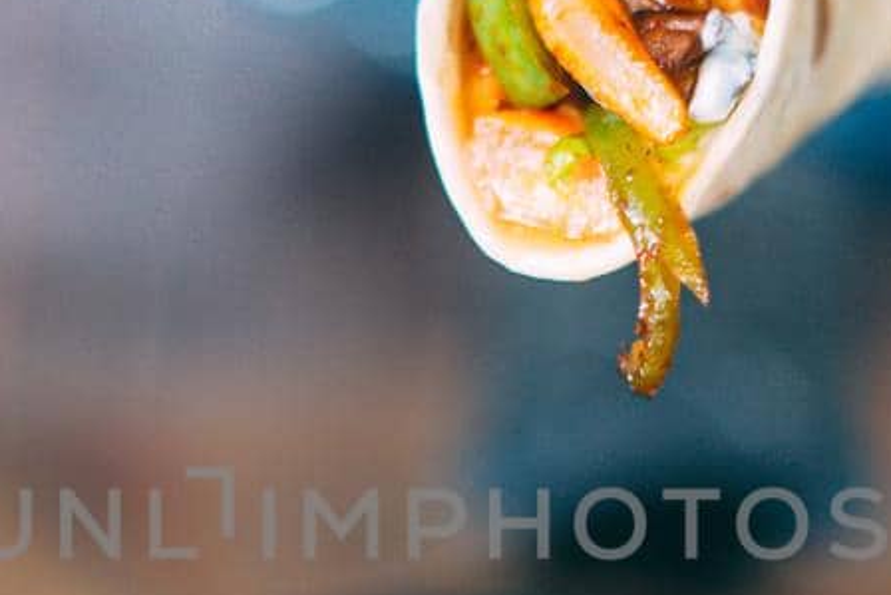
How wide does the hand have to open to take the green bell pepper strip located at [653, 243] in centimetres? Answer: I'd estimate 0.7 centimetres.
